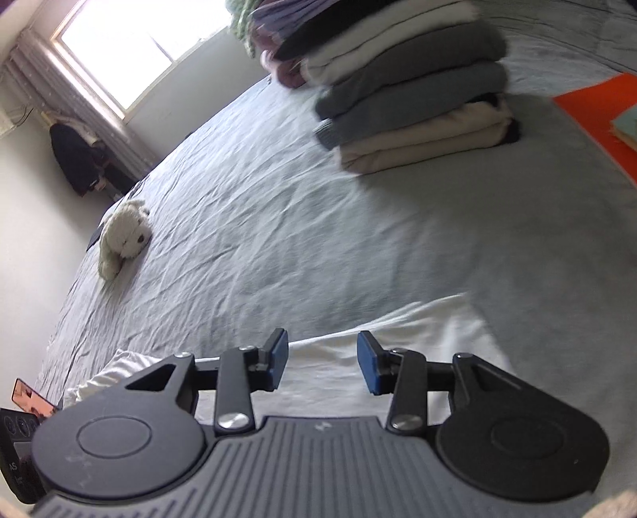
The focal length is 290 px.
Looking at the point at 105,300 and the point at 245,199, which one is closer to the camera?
the point at 245,199

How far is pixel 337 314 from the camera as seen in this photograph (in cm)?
22.4

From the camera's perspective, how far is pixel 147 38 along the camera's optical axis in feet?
5.393

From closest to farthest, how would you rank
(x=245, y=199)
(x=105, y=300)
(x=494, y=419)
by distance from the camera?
(x=494, y=419) < (x=245, y=199) < (x=105, y=300)

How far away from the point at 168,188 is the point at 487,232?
0.917 metres

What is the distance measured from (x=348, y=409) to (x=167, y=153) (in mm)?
2784

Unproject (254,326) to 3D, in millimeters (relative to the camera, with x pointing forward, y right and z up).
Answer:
(266, -61, -58)

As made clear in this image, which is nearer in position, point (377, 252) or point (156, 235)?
point (377, 252)

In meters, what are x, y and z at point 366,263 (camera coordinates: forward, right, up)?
(0.241, 0.038, 0.000)

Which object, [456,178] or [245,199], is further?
[245,199]

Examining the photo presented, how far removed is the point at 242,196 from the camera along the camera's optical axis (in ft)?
1.499

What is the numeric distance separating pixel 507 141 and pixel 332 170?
0.211m

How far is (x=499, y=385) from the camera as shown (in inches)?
2.66

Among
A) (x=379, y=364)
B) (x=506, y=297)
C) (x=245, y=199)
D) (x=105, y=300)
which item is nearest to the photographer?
(x=379, y=364)

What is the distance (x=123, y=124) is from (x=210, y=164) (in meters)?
2.174

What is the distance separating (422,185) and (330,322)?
0.494 feet

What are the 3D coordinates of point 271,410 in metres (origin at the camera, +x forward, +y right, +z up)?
(0.201, -0.036, -0.109)

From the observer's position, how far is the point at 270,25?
20.3 cm

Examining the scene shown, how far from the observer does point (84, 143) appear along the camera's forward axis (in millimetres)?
1762

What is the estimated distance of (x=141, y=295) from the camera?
0.478m

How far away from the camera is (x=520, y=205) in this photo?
185 mm

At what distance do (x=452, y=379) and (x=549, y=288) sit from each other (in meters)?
0.120

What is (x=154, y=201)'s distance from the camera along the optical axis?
86.8 cm
